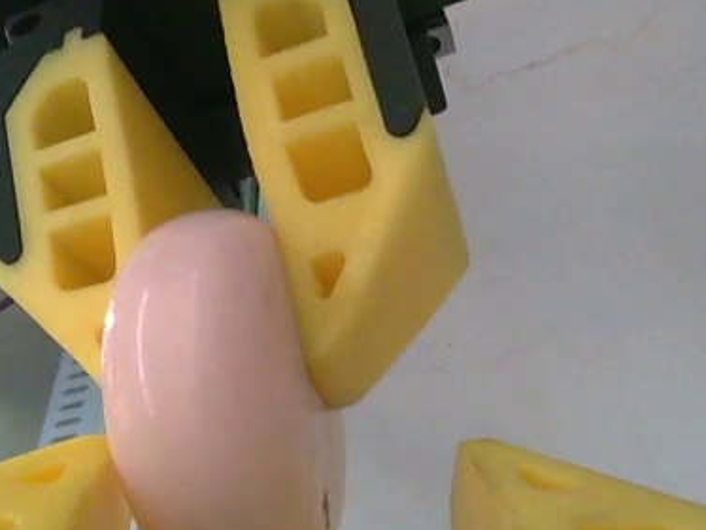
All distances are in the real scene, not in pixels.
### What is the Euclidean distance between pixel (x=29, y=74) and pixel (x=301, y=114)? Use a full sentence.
The distance separating pixel (x=29, y=74) and pixel (x=301, y=114) is roughly 4.6 cm.

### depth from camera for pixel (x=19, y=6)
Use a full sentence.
Pixel (x=19, y=6) lies at roughly 12.8 cm from the camera.

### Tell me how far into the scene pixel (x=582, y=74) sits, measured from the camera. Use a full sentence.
From the lens, pixel (x=582, y=74) is about 46.4 cm away.

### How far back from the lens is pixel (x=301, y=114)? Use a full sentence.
Pixel (x=301, y=114) lies at roughly 10.8 cm from the camera.

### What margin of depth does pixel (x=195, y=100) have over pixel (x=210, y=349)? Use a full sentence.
Pixel (x=195, y=100) sits deeper in the scene than pixel (x=210, y=349), by 7.3 cm.

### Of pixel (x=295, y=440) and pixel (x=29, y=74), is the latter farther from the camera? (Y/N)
Y

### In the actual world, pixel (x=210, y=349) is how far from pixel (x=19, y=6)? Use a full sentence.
From pixel (x=210, y=349) to pixel (x=19, y=6) it is 8.9 cm.

